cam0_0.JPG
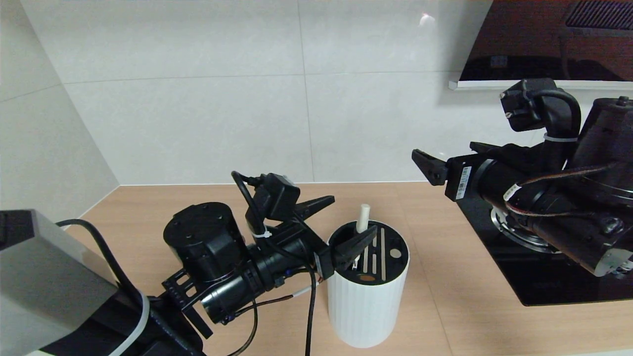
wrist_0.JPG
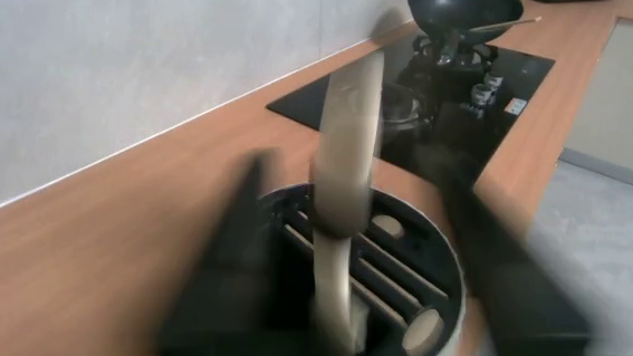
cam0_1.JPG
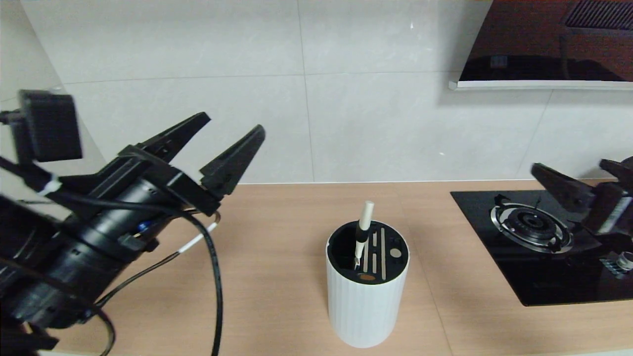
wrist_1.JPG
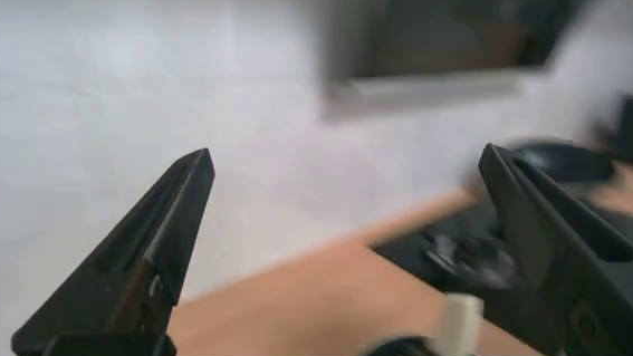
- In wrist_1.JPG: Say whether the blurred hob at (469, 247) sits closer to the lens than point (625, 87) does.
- Yes
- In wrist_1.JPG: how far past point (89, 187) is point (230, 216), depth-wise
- About 14.3 cm
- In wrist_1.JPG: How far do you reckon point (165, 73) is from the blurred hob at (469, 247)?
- About 70.9 cm
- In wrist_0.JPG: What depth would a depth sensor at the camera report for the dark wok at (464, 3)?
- About 81.1 cm
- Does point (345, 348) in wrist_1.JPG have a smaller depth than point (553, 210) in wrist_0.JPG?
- Yes
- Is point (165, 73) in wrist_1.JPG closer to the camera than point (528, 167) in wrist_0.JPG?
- Yes
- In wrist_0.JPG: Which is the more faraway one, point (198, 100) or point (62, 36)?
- Point (198, 100)
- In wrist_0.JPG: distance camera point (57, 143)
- About 45.9 cm
